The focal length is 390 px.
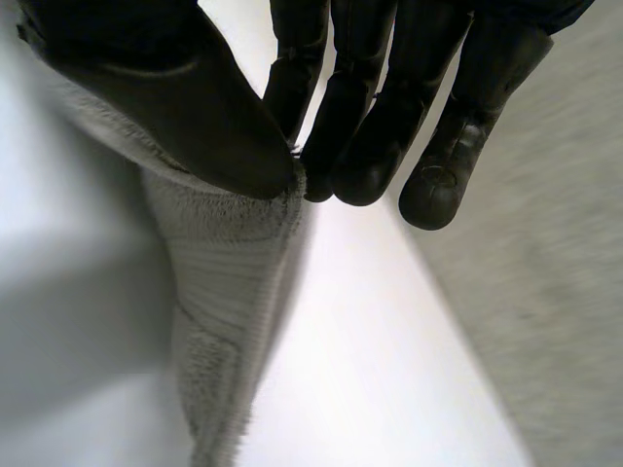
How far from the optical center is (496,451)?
0.54m

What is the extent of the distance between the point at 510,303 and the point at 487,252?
8.5 cm

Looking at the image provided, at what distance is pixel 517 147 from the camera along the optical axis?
561mm

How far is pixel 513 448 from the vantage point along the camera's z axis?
590 mm

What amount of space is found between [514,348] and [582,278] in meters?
0.15

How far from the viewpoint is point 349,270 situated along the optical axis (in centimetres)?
52.3

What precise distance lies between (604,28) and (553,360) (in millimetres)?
463

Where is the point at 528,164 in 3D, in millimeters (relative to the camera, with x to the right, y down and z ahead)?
(322, -96, 556)

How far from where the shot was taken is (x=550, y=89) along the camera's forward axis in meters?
0.53

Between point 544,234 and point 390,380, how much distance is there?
315 mm

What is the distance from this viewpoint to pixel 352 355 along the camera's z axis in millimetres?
458

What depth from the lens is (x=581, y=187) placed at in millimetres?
525

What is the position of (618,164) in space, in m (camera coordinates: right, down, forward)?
(0.411, -0.087, 0.502)

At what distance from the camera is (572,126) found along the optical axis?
52.3cm

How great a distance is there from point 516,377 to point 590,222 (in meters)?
0.26

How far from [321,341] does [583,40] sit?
520 millimetres

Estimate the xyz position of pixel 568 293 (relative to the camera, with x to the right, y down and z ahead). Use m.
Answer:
(0.376, 0.091, 0.549)

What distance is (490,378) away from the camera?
0.62 m
